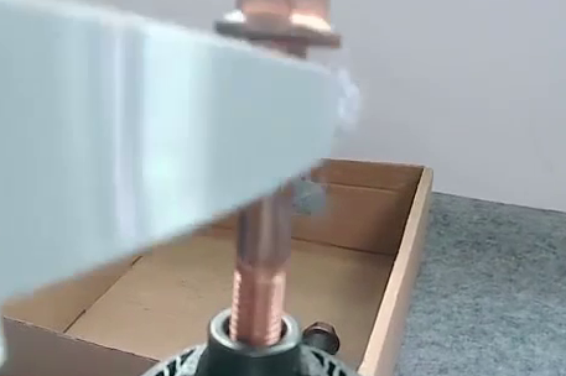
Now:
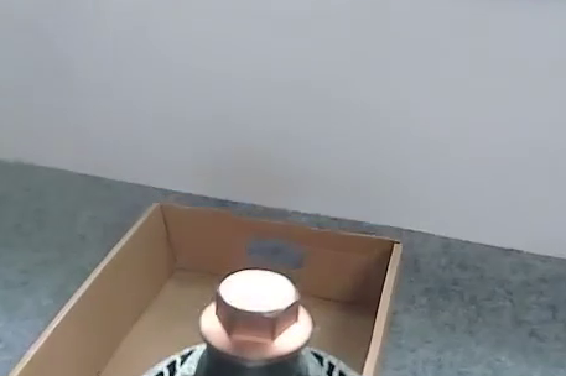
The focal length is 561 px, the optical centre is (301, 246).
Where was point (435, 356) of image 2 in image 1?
[472, 302]
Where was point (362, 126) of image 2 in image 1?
[385, 71]
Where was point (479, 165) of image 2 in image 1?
[514, 108]
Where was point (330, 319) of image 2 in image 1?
[343, 268]
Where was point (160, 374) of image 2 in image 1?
on the gripper
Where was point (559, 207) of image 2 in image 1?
out of view
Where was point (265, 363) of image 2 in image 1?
moved
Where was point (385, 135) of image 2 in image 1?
[411, 80]
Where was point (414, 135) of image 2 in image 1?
[442, 77]
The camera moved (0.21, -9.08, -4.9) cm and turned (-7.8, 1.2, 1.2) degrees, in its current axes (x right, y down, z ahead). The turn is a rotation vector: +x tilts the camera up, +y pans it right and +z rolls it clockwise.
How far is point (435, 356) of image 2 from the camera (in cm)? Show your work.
Same point in image 1: (472, 302)
Lens distortion: small
Corrected for the turn = (472, 302) rotated by (7.8, -1.2, -1.2) degrees = (459, 222)
Disparity in y = 222 − 356 = -134 px
Pixels from centre = 222 − 246 = -24 px
Depth = (focal length × move down − pixels from centre × move ahead) ÷ disparity = (561 × (-9.08) − (-24) × (-4.9)) ÷ (-134) = (-5093.88 − 117.6) ÷ (-134) = -5211.48 ÷ (-134) = 38.9 cm
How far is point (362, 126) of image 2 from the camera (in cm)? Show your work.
Same point in image 1: (385, 71)
Lens distortion: small
Corrected for the turn = (385, 71) rotated by (7.8, -1.2, -1.2) degrees = (373, -18)
Disparity in y = -18 − 126 = -144 px
Pixels from centre = -18 − 246 = -264 px
Depth = (focal length × move down − pixels from centre × move ahead) ÷ disparity = (561 × (-9.08) − (-264) × (-4.9)) ÷ (-144) = (-5093.88 − 1293.6) ÷ (-144) = -6387.48 ÷ (-144) = 44.4 cm
